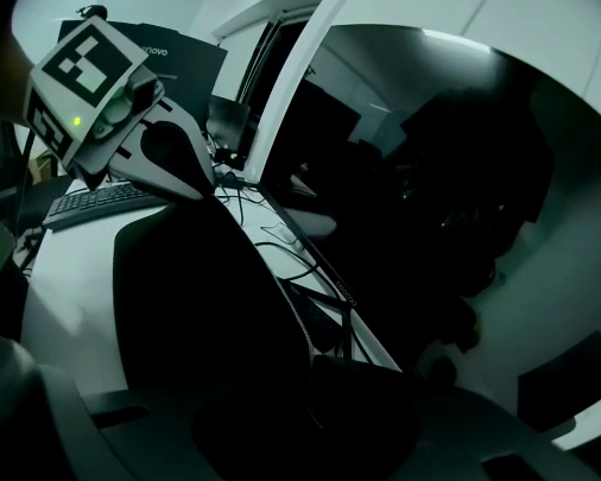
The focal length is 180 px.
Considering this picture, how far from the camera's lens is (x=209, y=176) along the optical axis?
182mm

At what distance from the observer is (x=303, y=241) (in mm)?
308

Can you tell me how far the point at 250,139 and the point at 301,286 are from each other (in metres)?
0.69

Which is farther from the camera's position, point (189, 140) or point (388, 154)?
point (388, 154)

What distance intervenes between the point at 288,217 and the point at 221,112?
87.8cm

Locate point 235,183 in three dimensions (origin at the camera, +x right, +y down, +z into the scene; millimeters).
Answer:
(-212, -189, 577)

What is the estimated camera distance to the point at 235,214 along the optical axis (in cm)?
48.0

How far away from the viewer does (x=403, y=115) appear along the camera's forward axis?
16.8 centimetres

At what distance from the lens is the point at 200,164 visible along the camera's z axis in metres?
0.17

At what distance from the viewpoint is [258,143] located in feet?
2.39

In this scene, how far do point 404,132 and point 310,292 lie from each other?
0.29 m

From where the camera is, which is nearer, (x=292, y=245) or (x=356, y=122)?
(x=356, y=122)

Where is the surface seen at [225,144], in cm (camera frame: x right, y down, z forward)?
(-35.9, -46.2, 79.9)

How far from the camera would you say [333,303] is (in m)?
0.34

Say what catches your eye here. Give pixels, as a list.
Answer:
- mat (198, 304)

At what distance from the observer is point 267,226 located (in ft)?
1.62

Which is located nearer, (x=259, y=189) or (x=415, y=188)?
(x=415, y=188)

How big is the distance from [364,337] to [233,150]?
831 mm
